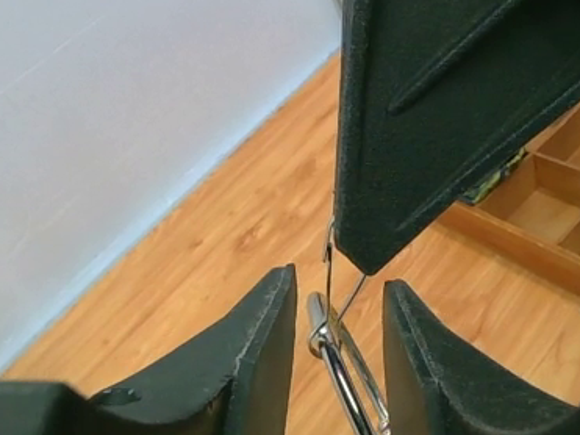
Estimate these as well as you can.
Can you tell me which is farther away, point column 97, row 85 or point column 465, row 97? -> point column 97, row 85
Ranking point column 349, row 432 and point column 571, row 10 by distance from the camera, which comes out farther? -> point column 349, row 432
camera to point column 455, row 21 distance pls -> 12.6 centimeters
Looking at this photo, what's the depth of point column 182, row 147? -> 83.9 centimeters
Give me the direct distance from point column 97, row 85 to point column 182, row 147. -> 14.3 centimeters
How far does point column 465, row 97 sit from point column 455, row 21? -> 1.6 centimeters
For this image, determine the depth of point column 110, row 113. -> 76.2 centimeters
What's the as-the-crow-flies distance from point column 110, row 113 to point column 571, row 10? -> 70.0 centimeters
